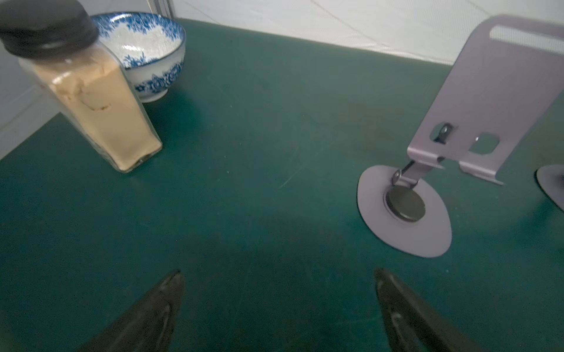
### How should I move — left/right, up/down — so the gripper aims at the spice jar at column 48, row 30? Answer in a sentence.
For a straight-on approach to the spice jar, shift the end effector 12.0 centimeters to the left and 10.2 centimeters up.

